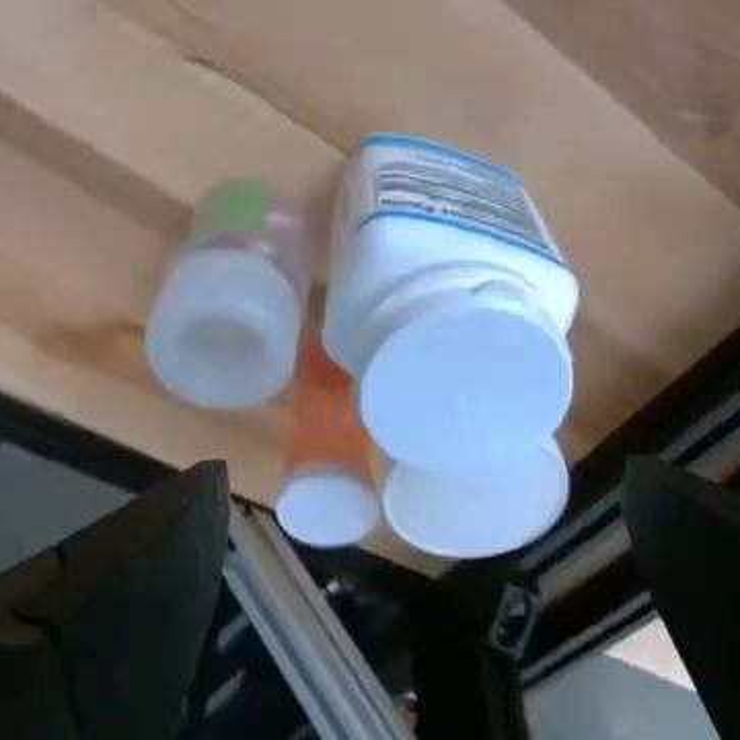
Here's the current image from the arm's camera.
Verify: width of the cap @ x=467, y=371 > 1 inch? (Y/N)
Answer:
Y.
Compare the depth of the small white bottle @ x=229, y=305 and the cap @ x=467, y=371; which is closer to the camera?
Answer:
The cap.
Give an estimate of the distance between the small white bottle @ x=229, y=305 and the cap @ x=467, y=371. I need it in inches.
Answer:
2 inches.
